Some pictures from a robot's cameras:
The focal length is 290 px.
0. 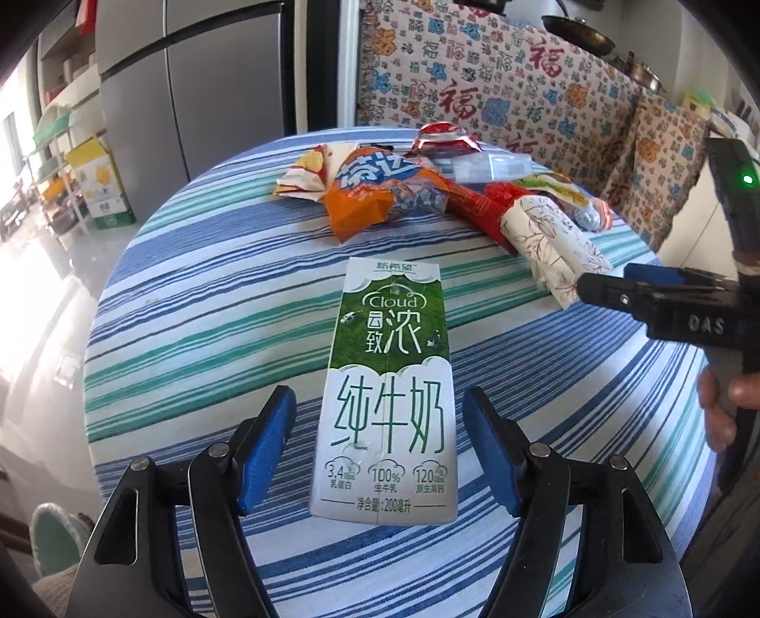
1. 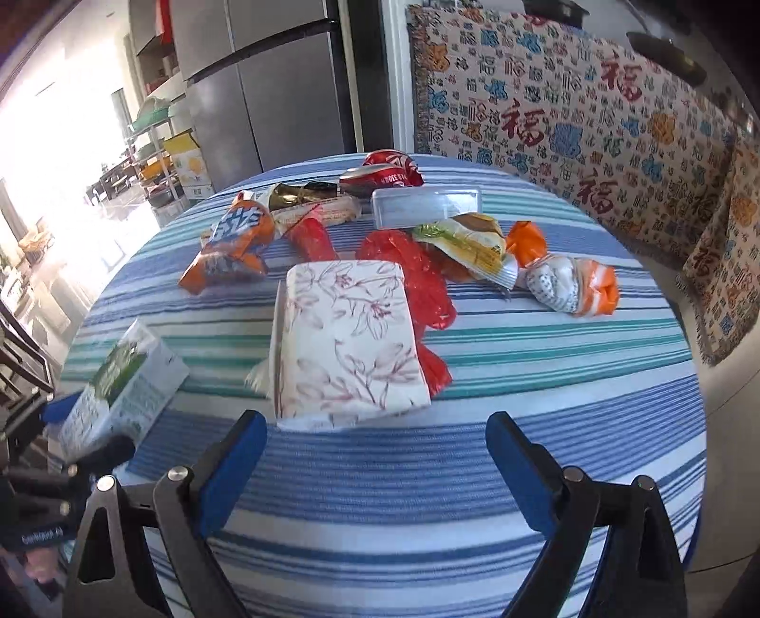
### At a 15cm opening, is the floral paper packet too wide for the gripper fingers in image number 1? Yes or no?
no

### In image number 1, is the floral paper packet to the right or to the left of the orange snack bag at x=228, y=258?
right

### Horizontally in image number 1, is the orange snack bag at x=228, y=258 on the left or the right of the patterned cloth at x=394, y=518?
left

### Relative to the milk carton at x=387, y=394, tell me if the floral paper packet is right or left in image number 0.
right

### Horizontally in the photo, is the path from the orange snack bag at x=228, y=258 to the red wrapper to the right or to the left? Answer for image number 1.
right

